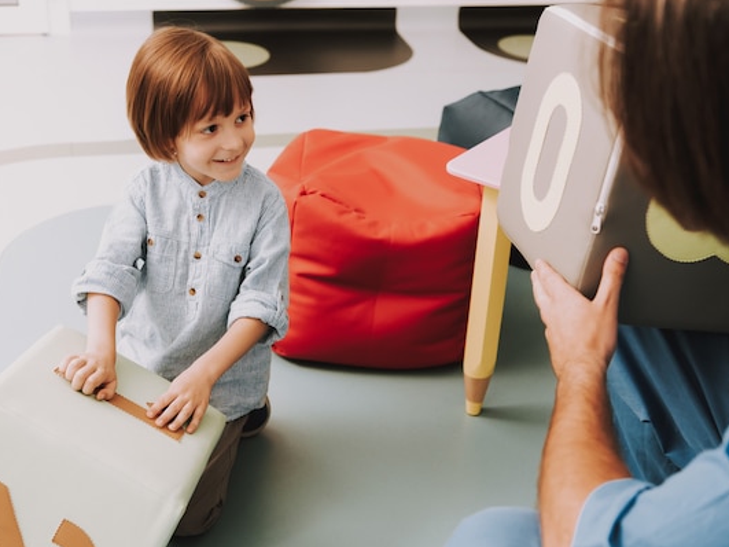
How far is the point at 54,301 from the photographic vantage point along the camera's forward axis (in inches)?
79.4

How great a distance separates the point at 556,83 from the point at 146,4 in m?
2.46

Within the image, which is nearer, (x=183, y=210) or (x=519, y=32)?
(x=183, y=210)

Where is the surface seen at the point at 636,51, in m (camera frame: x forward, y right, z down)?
(0.77, 0.22, -0.18)

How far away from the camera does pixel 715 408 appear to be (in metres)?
1.19

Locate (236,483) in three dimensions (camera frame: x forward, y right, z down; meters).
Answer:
(1.65, -0.22, 0.35)

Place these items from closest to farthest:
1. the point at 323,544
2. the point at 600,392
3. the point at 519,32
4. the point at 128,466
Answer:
the point at 600,392
the point at 128,466
the point at 323,544
the point at 519,32

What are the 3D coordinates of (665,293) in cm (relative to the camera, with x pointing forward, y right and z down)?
(122, 38, 3)

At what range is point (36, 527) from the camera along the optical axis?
4.09 feet

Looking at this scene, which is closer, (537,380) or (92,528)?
(92,528)

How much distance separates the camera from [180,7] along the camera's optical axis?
3.43 m

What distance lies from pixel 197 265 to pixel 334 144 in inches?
26.9

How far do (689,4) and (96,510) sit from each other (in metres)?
0.95

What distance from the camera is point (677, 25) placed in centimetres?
74

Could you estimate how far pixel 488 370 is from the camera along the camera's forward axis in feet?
5.82

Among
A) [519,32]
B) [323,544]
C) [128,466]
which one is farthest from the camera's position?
[519,32]

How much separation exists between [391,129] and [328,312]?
1.15 m

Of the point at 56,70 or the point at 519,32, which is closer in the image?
the point at 56,70

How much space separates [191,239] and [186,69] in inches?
10.4

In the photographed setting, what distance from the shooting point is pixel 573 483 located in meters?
0.97

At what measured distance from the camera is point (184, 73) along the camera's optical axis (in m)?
1.35

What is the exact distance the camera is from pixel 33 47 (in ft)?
10.9

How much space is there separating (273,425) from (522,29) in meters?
2.58
